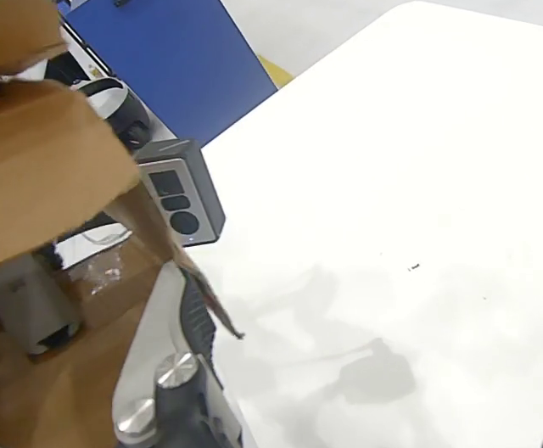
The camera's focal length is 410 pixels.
the depth at the point at <415, 338>? Reply in plain English.
That's 13.0 inches.
How much is the distance from the point at <512, 185> to the point at <507, 409>? Reply in plain English.
8.7 inches
Assess if the point at <324, 285> is at a larger distance from the camera than the point at <350, 416>. Return a boolean.
true
Camera-wise, the point at <507, 409> or the point at <512, 185>, which is closer? Reply in plain English.
the point at <507, 409>
Find the depth of the point at <217, 348>. Reply in plain English.
Maybe 17.5 inches.
Estimate the camera's range to the point at <241, 6>. Reply in plain English.
Approximately 135.0 inches.
